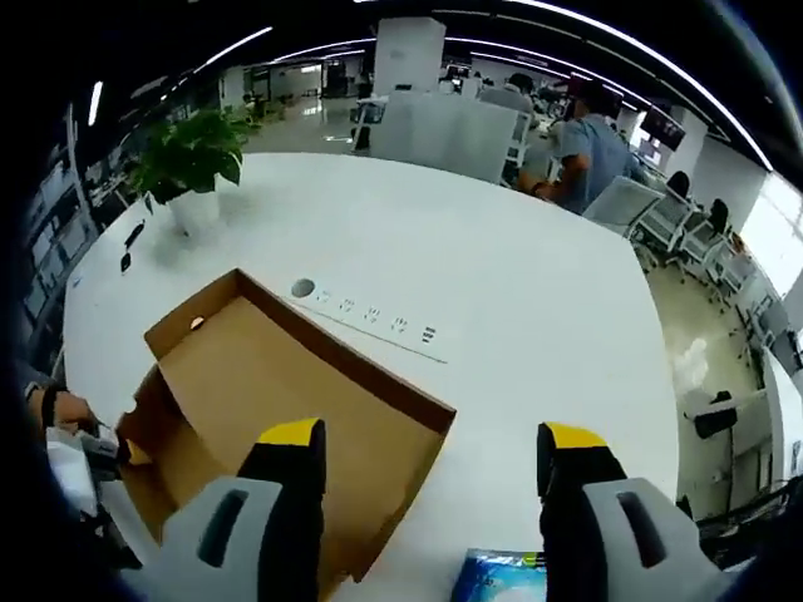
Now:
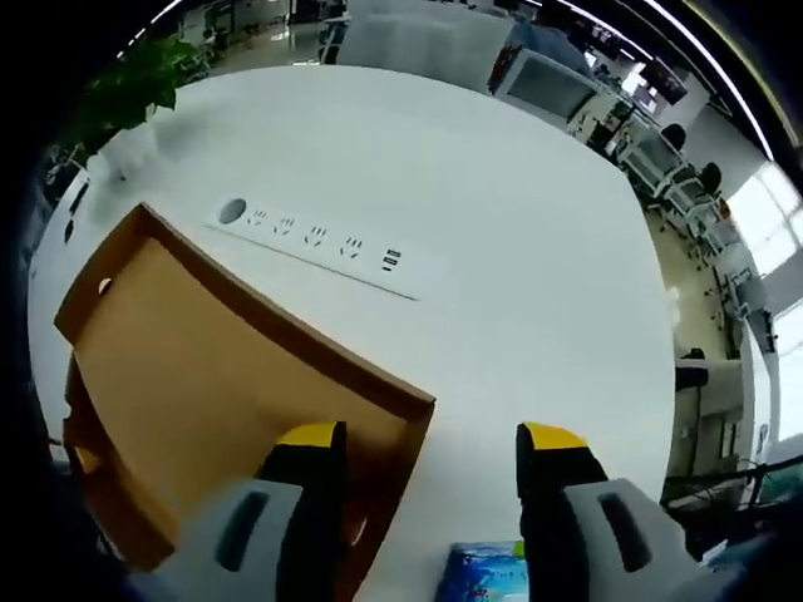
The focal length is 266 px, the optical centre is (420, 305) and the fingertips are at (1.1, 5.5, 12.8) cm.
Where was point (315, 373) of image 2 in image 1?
[377, 400]
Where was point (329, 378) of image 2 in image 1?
[387, 404]
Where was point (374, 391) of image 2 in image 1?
[420, 413]
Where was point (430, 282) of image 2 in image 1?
[457, 350]
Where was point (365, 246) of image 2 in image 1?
[409, 324]
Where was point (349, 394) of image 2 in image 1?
[402, 415]
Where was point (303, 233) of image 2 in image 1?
[362, 312]
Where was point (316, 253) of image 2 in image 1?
[373, 327]
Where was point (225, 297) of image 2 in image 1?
[312, 346]
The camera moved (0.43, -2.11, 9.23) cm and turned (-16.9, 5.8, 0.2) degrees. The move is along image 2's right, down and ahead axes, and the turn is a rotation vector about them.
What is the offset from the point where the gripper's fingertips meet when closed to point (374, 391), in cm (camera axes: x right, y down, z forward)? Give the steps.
Same point in image 1: (420, 413)
Lens distortion: too large to triangulate
Depth by eye ≈ 14.2 cm
Right of the camera ≈ -2.6 cm
Down from the camera ≈ 4.8 cm
From the fingertips = (right, down, depth) - fingertips = (-2.6, 4.8, 14.2) - (1.1, 5.5, 12.8) = (-3.7, -0.7, 1.4) cm
Would closing now pinch that exact spot? maybe
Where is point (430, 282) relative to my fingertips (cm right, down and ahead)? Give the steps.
Same point in image 1: (457, 350)
Lens distortion: too large to triangulate
Depth by eye ≈ 25.8 cm
Right of the camera = (x - centre x) · depth / focal length = (430 - 420) · 25.8 / 266 = 1.0 cm
Down from the camera = (y - centre y) · depth / focal length = (282 - 305) · 25.8 / 266 = -2.2 cm
From the fingertips = (right, down, depth) - fingertips = (1.0, -2.2, 25.8) - (1.1, 5.5, 12.8) = (-0.1, -7.7, 13.0) cm
Would closing now pinch that exact spot? no
